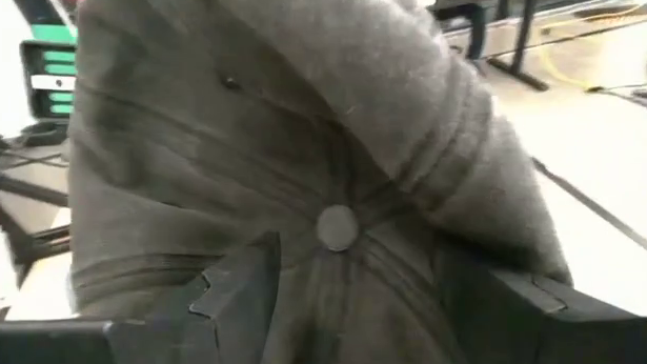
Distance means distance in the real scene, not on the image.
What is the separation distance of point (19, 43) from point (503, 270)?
328mm

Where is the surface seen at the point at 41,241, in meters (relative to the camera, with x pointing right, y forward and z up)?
(-0.606, 0.732, -0.128)

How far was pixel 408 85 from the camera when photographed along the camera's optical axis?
78 mm

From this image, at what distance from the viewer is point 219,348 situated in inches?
2.34

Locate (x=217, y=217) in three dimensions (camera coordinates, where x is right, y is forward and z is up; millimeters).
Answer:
(-34, 110, -11)

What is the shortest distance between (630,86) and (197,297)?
356.3 centimetres

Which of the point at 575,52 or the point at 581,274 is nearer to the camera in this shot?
the point at 581,274

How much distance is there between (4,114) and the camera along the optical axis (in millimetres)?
2918

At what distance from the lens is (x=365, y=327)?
10.2 centimetres

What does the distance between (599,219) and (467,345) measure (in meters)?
2.082

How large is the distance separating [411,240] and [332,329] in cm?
3.6

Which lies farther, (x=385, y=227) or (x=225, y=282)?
(x=385, y=227)

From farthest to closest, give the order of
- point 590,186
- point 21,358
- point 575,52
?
point 575,52
point 590,186
point 21,358

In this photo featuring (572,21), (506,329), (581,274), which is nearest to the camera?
(506,329)

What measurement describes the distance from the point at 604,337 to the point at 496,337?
0.027 metres

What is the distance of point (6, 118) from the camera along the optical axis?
2.937 meters

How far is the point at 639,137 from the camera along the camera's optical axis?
211.4cm

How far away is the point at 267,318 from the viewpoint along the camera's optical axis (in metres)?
0.088

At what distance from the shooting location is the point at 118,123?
0.116 metres

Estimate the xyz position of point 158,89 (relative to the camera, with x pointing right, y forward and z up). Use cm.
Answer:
(-5.5, 11.5, 3.1)

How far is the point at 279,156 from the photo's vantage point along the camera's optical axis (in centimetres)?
10.8

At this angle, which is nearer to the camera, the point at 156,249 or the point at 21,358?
the point at 21,358

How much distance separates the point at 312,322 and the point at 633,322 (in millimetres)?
79
